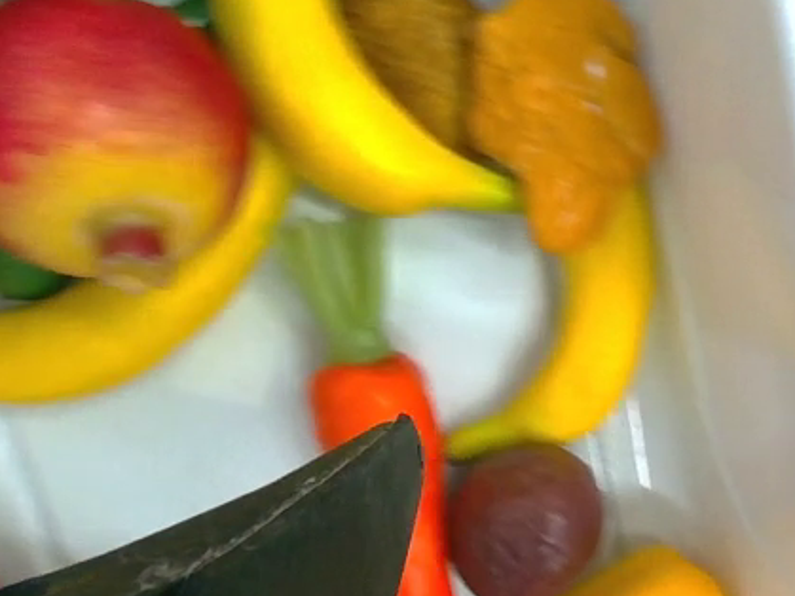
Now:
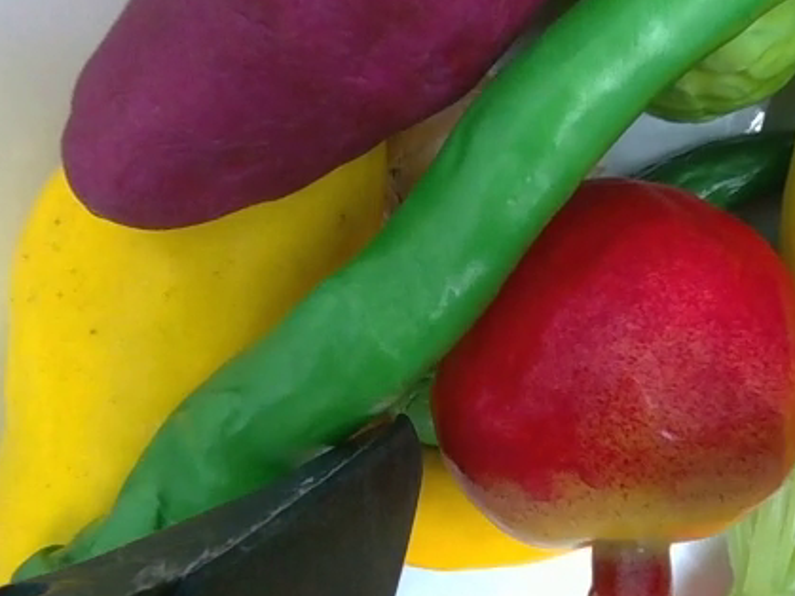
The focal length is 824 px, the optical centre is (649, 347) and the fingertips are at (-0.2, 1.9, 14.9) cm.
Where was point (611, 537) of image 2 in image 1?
[87, 200]
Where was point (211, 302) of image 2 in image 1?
out of view
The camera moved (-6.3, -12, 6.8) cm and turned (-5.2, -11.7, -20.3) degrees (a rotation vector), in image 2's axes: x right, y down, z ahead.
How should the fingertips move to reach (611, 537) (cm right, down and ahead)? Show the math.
In image 1: (87, 200)
Lens distortion: small
With the camera's turn undone = (87, 200) rotated by (5.2, 11.7, 20.3) degrees = (380, -5)
Disparity in y = -5 - 537 = -542 px
Pixels from centre = -5 - 347 = -352 px
Depth = (focal length * move down - pixels from centre * move ahead) / disparity = (824 * (-12) - (-352) * 6.8) / (-542) = (-9888 - (-2393.6)) / (-542) = -7494.4 / (-542) = 13.8 cm
Right of the camera = (x - centre x) * depth / focal length = (611 - 649) * 13.8 / 824 = -0.6 cm
Down from the camera = (y - centre y) * depth / focal length = (537 - 347) * 13.8 / 824 = 3.2 cm
Offset = (right, down, depth) - fingertips = (-0.6, 3.2, 13.8) - (-0.2, 1.9, 14.9) = (-0.4, 1.3, -1.1) cm
Between the fingers? yes
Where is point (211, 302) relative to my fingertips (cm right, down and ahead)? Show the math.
In image 1: out of view, so can't triangulate
Depth ≈ 14.1 cm
Right of the camera = (x - centre x) * depth / focal length = (211 - 649) * 14.1 / 824 = -7.5 cm
Down from the camera = (y - centre y) * depth / focal length = (302 - 347) * 14.1 / 824 = -0.8 cm
Offset = (right, down, depth) - fingertips = (-7.5, -0.8, 14.1) - (-0.2, 1.9, 14.9) = (-7.3, -2.7, -0.8) cm
Between the fingers? no
